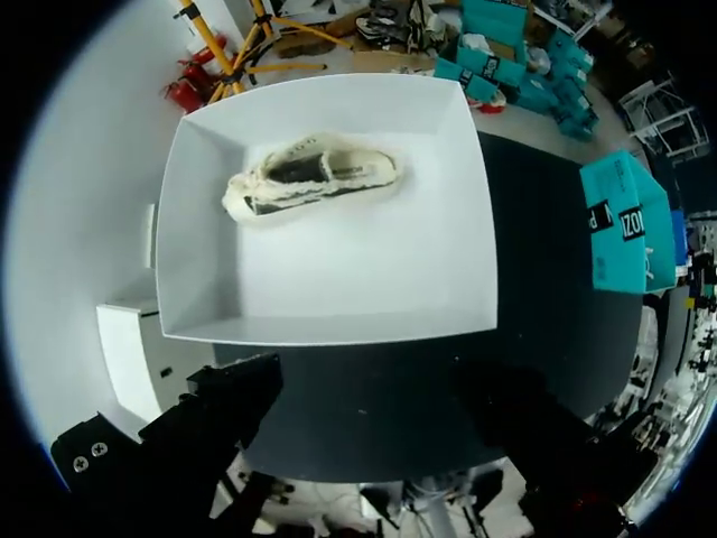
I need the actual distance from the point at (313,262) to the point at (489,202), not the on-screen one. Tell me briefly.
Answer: 246 millimeters or so.
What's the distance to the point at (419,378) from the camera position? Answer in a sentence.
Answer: I'd estimate 349 millimeters.
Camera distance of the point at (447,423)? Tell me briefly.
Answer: Approximately 351 millimeters.
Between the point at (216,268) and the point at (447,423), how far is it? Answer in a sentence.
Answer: It's about 469 millimeters.
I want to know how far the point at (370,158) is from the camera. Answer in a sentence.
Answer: It's about 293 millimeters away.
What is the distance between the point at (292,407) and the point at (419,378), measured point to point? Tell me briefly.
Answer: About 219 millimeters, straight-line.
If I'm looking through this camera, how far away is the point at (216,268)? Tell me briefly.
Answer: 312 millimeters or so.
